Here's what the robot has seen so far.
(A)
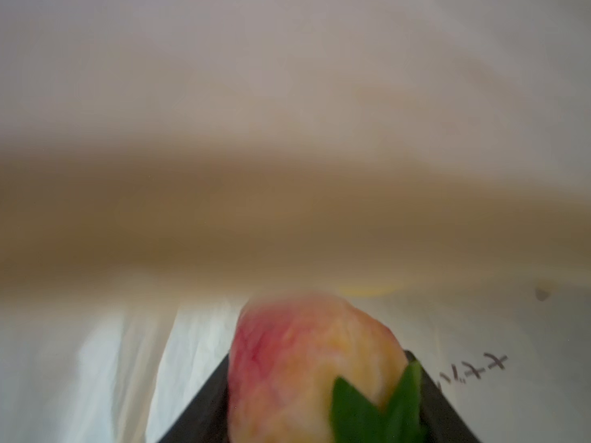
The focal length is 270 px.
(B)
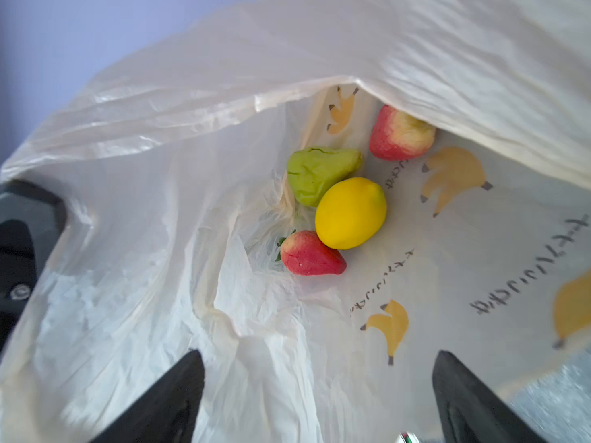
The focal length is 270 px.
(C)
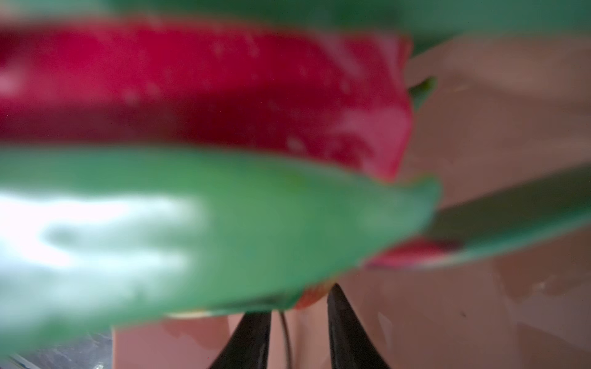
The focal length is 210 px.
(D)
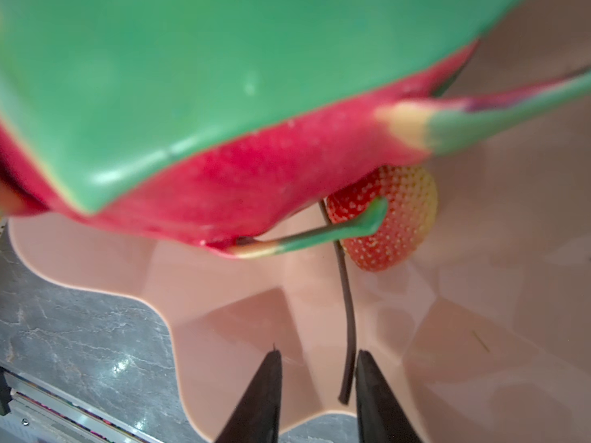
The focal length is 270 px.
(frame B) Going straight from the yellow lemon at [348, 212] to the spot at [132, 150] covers 19 centimeters.
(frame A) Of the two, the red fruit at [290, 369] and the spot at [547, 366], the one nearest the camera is the red fruit at [290, 369].
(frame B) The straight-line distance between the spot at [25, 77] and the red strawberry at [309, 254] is 52 centimeters.
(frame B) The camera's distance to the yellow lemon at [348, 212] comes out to 26 centimeters.
